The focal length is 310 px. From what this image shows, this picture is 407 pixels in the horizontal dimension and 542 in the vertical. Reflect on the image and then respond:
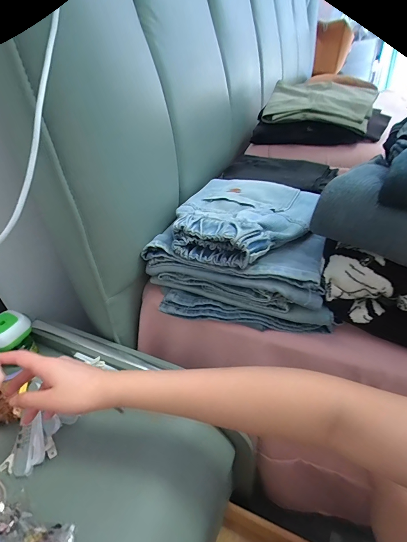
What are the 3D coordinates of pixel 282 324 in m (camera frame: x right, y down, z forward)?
(0.104, 0.071, 0.409)

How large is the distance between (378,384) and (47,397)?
14.72 inches

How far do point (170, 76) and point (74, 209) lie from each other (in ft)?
1.666

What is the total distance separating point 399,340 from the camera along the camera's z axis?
1.185 feet

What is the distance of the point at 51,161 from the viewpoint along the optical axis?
0.326 meters

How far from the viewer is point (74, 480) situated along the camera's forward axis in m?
0.375

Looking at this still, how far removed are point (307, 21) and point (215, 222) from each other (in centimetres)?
153.7

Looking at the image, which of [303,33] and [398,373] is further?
[303,33]

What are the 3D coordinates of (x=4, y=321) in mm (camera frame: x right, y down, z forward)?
(-302, 77, 467)

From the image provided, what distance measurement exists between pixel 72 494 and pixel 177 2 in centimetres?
82.6

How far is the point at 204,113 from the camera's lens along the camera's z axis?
72.1 cm

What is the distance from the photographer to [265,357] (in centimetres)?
43.6

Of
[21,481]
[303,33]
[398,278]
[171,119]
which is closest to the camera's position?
[398,278]

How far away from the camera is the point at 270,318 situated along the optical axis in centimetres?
41.0

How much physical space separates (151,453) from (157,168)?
16.13 inches

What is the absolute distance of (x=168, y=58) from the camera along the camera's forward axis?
67.7cm

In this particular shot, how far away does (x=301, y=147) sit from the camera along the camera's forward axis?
70.1 cm

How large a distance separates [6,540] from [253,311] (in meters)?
0.361

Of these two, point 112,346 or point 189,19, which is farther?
point 189,19

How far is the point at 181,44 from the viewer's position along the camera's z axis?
0.642m

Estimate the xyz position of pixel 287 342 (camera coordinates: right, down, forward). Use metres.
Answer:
(0.110, 0.094, 0.405)

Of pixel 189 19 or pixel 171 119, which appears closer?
pixel 171 119

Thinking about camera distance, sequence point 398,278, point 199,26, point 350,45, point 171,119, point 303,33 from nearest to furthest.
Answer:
point 398,278 → point 171,119 → point 199,26 → point 303,33 → point 350,45
